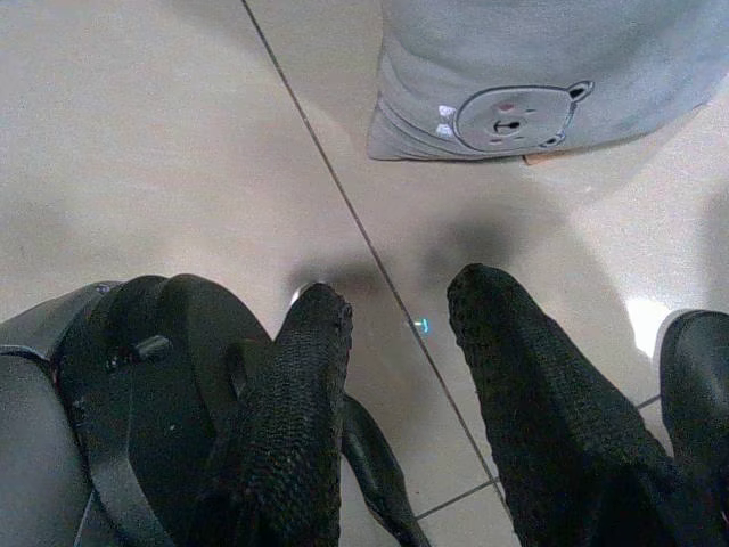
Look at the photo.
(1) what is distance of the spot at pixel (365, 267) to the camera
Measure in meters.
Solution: 0.418 m
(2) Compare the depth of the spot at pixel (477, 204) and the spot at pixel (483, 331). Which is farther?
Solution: the spot at pixel (477, 204)
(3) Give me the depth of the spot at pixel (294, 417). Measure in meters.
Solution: 0.062 m
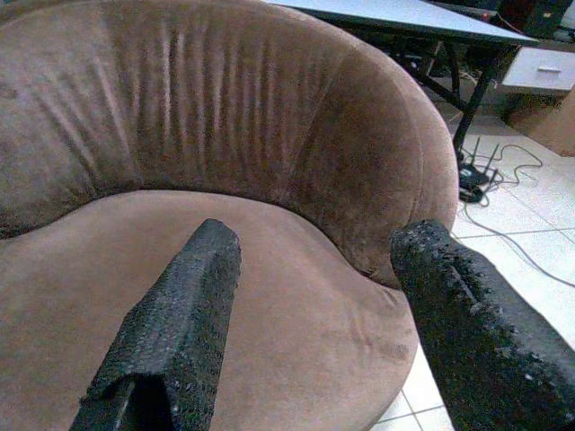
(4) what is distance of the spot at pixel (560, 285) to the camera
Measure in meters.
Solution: 1.313 m
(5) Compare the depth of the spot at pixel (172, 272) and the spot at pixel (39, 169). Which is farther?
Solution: the spot at pixel (39, 169)
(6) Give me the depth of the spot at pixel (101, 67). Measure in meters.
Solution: 0.646 m
